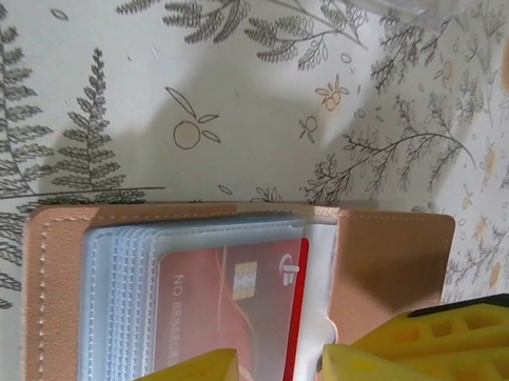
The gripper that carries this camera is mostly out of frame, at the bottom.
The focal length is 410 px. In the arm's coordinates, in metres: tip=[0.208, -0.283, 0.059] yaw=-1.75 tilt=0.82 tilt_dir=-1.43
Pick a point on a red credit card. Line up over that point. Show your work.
Red credit card: pixel (231, 295)
Spot straight below the gripper: (207, 325)
Error right in the picture ≈ 0.009 m
Error up in the picture ≈ 0.007 m
Picture right, in the arm's axes = (cos(yaw), sin(yaw)) = (cos(-1.75), sin(-1.75)) = (-0.178, -0.984)
Picture up, in the arm's axes = (-sin(yaw), cos(yaw)) = (0.984, -0.178)
Move = error right × picture right + error up × picture up = 0.009 × (-0.178, -0.984) + 0.007 × (0.984, -0.178) = (0.005, -0.010) m
Goal = tip + move = (0.208, -0.283) + (0.005, -0.010) = (0.213, -0.293) m
Length of the move = √(0.005² + (-0.010)²) = 0.011 m
Already lined up (within 0.02 m)? 0.011 < 0.02, so yes
